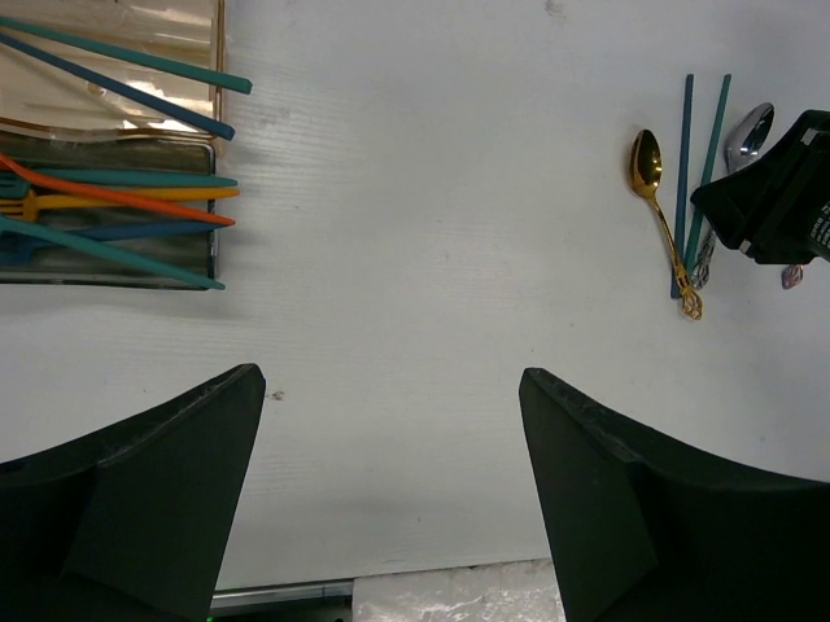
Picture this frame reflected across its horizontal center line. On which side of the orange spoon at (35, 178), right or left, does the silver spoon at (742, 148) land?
right
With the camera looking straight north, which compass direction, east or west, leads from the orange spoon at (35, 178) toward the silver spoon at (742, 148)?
east
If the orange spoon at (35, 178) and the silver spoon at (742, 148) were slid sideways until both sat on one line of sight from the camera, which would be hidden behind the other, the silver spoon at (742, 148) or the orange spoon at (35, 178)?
the silver spoon
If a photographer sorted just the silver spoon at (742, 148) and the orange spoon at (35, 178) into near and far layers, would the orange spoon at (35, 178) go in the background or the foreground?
the foreground
